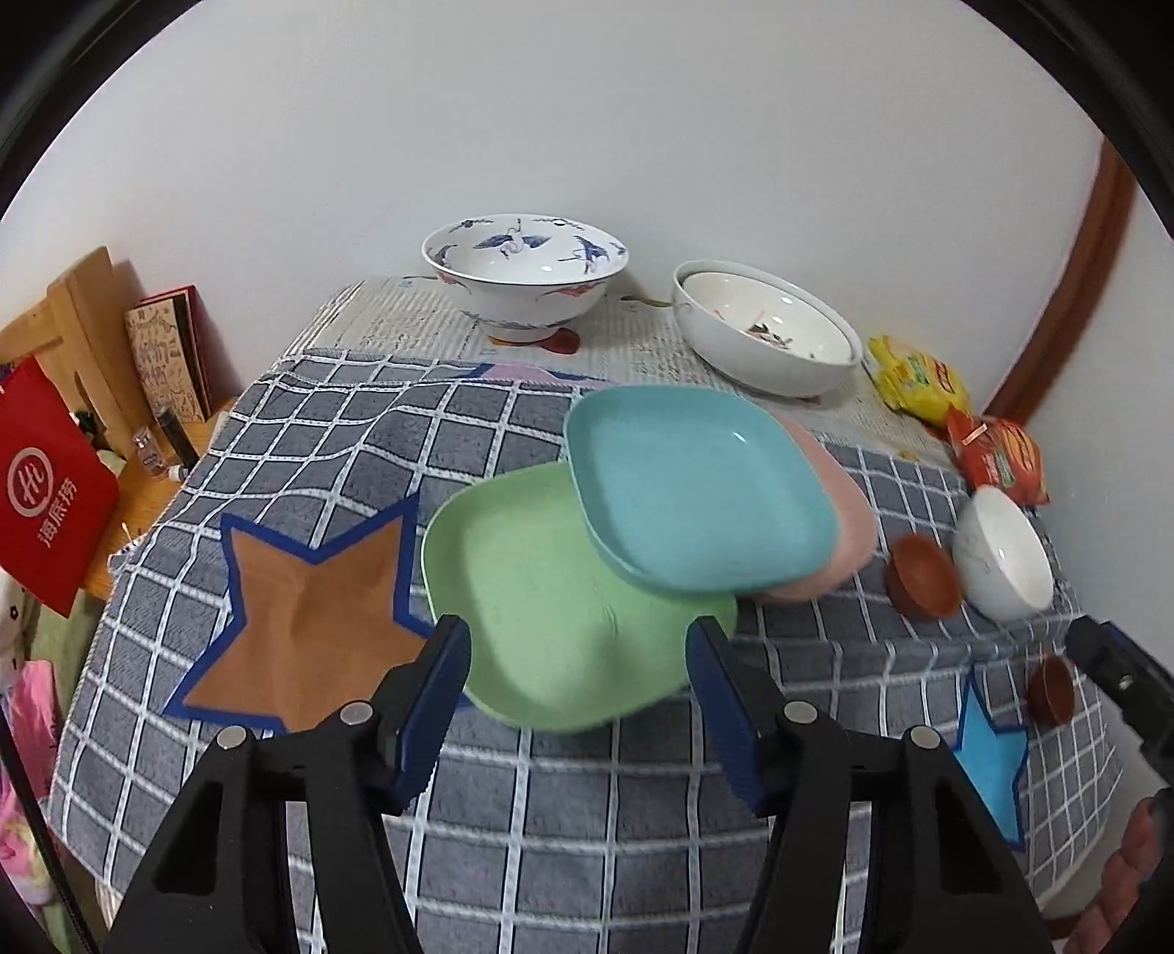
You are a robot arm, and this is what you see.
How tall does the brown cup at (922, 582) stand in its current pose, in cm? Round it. roughly 3 cm
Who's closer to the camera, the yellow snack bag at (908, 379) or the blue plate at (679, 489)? the blue plate
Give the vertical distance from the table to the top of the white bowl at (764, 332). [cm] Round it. roughly 7 cm
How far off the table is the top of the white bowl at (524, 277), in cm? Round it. roughly 8 cm
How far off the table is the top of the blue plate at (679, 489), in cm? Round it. roughly 6 cm
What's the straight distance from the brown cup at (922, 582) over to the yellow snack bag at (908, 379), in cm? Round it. roughly 26 cm
